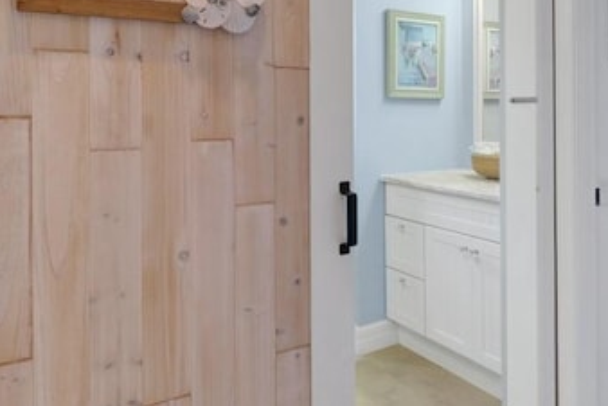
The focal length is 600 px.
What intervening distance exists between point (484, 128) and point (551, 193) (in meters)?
1.50

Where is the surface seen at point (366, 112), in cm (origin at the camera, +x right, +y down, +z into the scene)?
(32, -47, 305)

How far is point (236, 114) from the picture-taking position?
3.67 ft

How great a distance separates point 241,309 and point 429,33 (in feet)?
7.99

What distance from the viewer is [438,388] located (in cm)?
275

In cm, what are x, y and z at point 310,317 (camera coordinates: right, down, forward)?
(2, 22, 123)

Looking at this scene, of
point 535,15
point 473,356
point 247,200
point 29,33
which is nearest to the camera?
point 29,33

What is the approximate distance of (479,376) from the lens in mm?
2742

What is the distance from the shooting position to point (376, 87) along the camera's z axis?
3069mm

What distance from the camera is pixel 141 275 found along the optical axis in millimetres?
1082

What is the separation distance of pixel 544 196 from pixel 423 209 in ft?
3.36

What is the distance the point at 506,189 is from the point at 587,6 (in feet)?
2.17

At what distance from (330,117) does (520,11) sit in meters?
1.01

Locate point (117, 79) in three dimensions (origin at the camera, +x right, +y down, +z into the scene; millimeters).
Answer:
(-304, -207, 1023)

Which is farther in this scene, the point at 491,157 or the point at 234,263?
the point at 491,157

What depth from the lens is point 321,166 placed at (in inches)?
47.7

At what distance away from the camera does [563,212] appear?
187 cm

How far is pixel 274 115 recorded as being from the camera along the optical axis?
115 centimetres

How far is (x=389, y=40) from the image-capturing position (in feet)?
10.0

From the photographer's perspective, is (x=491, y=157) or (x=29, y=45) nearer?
(x=29, y=45)

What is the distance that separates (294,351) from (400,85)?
2.16 metres

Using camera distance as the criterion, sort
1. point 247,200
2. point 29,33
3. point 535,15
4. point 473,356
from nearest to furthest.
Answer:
point 29,33 < point 247,200 < point 535,15 < point 473,356
